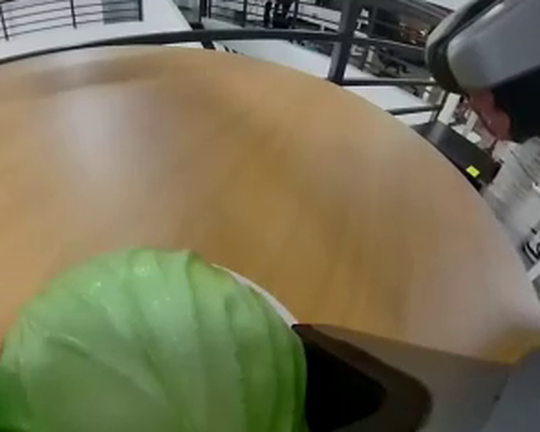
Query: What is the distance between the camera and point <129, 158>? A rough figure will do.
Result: About 22 cm
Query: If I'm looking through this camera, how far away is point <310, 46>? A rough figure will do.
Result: About 413 cm
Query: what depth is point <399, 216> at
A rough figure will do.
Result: About 25 cm
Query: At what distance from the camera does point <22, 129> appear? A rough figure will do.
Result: About 21 cm
